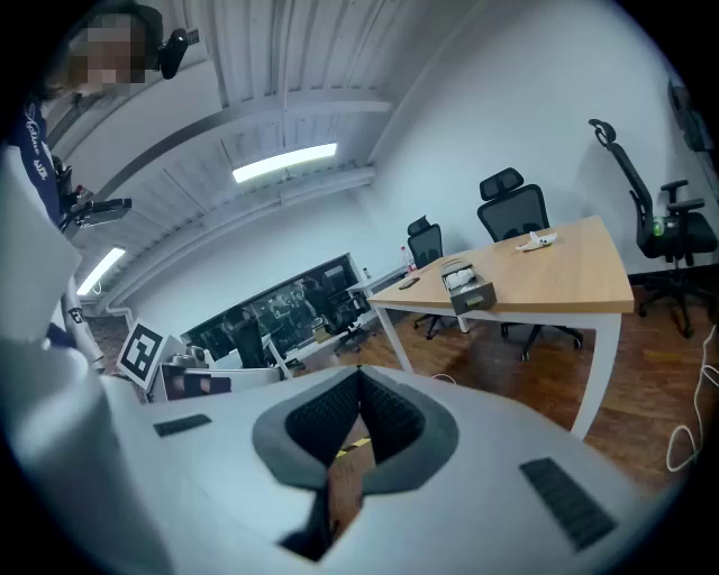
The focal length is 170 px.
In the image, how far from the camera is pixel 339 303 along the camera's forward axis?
10.600 feet

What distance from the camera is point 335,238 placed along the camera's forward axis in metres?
3.149

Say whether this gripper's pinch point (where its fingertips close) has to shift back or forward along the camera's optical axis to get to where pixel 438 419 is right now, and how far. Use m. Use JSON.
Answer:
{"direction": "back", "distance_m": 0.057}

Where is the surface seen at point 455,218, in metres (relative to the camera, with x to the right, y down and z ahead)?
(1.210, -0.832, 1.894)

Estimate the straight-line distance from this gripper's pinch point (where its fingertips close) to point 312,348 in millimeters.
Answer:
3093

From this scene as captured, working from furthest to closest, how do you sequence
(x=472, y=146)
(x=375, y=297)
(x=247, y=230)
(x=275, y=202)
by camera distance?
(x=247, y=230) > (x=275, y=202) > (x=472, y=146) > (x=375, y=297)

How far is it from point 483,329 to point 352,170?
300.2 centimetres

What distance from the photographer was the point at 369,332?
8.672ft

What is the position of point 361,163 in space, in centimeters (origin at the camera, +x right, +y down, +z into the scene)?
(3.4, -229.3, 281.7)

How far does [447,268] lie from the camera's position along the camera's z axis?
0.630m

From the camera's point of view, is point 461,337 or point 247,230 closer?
point 461,337

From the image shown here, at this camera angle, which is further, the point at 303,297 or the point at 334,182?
the point at 303,297

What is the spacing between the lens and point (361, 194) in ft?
10.223

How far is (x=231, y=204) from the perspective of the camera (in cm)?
241.1

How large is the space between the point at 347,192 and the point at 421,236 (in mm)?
2078

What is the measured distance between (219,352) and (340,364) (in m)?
2.383

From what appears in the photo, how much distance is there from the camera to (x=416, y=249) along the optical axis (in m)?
2.094

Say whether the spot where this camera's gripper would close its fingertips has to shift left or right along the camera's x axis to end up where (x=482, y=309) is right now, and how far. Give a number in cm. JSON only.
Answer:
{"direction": "right", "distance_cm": 34.6}

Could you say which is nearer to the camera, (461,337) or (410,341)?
(461,337)

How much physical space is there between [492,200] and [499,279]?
3.512 feet

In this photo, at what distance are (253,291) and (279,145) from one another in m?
2.343

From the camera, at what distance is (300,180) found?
9.203 ft

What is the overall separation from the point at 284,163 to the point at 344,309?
1.988 metres

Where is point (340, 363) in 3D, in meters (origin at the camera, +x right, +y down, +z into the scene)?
(-0.240, 1.028, 2.084)

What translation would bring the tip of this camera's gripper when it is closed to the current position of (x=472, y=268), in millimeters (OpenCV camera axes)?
(409, -108, 432)

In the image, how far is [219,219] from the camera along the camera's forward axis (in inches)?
79.24

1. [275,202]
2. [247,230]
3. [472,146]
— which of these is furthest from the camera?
[247,230]
